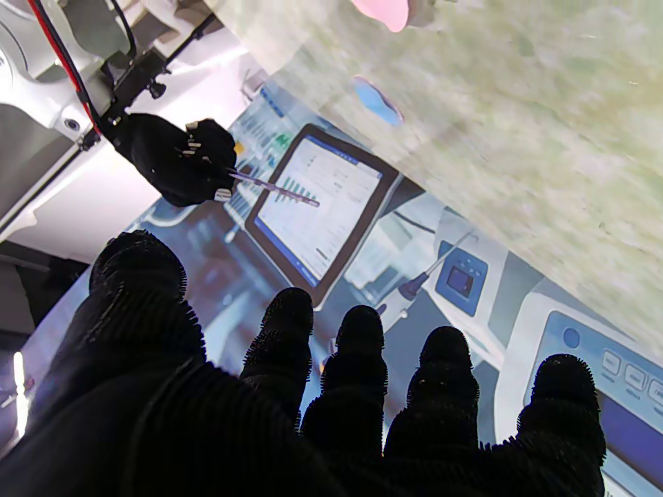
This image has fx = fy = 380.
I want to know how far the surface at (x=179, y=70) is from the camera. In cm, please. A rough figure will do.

150cm

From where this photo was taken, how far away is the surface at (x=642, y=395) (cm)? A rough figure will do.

53cm

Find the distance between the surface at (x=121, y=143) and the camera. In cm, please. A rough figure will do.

36cm

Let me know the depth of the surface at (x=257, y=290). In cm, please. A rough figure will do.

95cm

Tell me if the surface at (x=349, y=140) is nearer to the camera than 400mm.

No

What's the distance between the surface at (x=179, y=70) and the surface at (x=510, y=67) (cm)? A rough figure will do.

157cm

